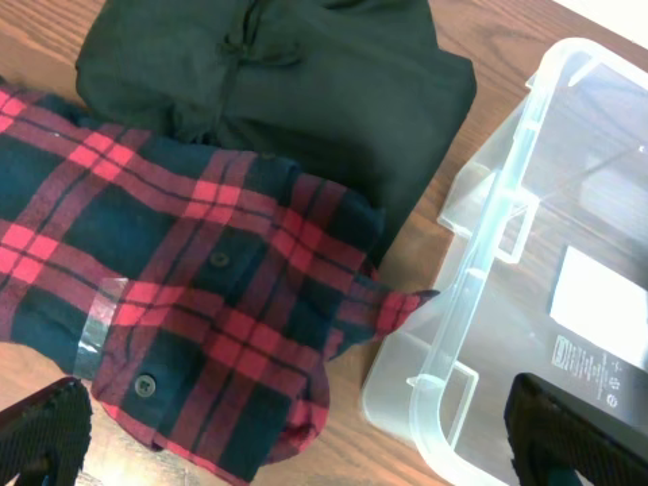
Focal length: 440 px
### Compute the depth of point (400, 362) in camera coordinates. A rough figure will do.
28 centimetres

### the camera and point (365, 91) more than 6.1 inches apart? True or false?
True

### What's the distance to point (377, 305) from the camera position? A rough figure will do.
28 centimetres

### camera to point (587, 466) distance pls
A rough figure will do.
7 centimetres

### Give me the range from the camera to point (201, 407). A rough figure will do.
22 centimetres

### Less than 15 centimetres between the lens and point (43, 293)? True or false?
False

